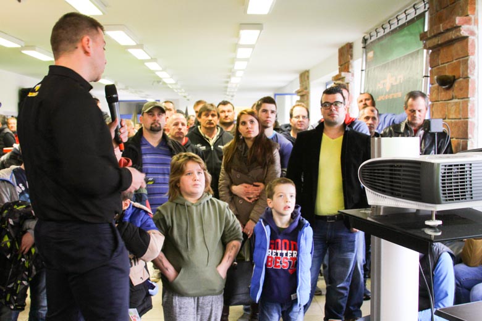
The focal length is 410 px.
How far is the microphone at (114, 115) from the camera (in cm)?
169.4
